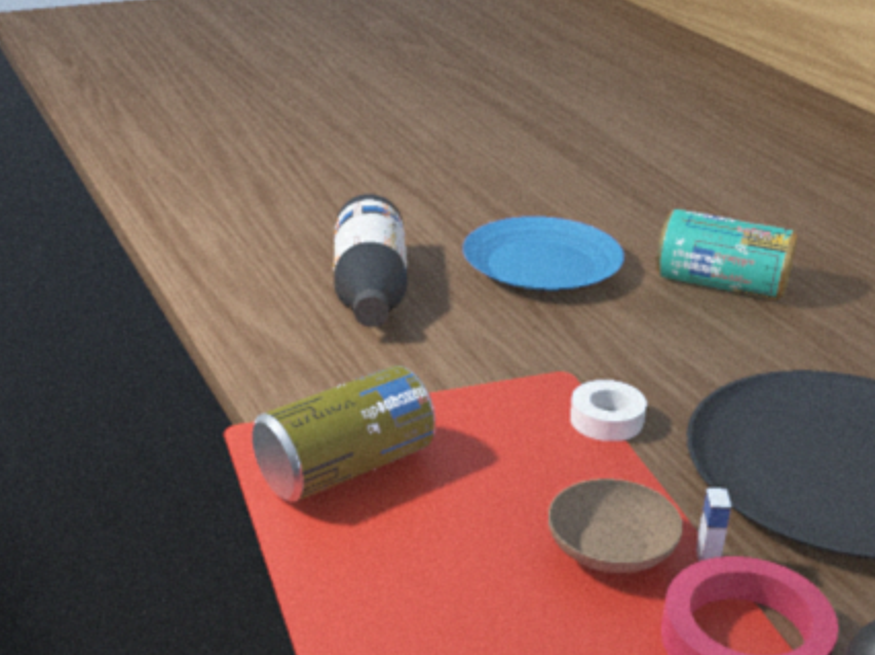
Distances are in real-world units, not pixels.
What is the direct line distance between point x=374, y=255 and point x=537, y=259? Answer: Roughly 20.1 cm.
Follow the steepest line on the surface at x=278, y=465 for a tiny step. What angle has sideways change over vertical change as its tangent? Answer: Roughly 0°.
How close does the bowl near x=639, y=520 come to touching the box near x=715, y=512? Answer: Roughly 1.3 cm.
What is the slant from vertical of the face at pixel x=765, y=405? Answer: Roughly 75°.
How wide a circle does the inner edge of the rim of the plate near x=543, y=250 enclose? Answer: Roughly 15.5 cm.
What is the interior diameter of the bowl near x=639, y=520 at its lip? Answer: Roughly 8.8 cm.
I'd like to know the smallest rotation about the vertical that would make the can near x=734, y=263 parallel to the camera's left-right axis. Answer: Roughly 23°.
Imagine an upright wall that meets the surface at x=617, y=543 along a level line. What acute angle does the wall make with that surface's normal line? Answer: Roughly 0°.
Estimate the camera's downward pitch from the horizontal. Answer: Roughly 30°.
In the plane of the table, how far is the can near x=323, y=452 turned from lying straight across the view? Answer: Roughly 37°.
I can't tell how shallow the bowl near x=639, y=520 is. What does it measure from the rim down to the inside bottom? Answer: Roughly 2.2 cm.
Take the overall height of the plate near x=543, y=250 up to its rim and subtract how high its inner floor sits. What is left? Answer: Roughly 1.5 cm.
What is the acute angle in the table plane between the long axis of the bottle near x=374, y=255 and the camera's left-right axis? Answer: Roughly 87°.
